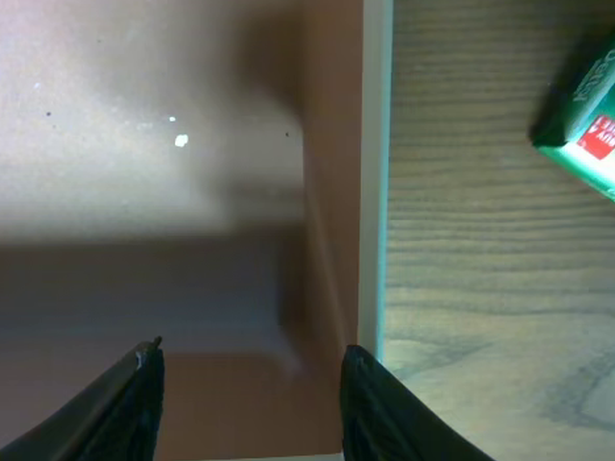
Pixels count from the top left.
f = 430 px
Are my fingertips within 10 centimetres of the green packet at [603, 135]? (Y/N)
N

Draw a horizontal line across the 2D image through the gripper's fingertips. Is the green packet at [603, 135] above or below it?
above

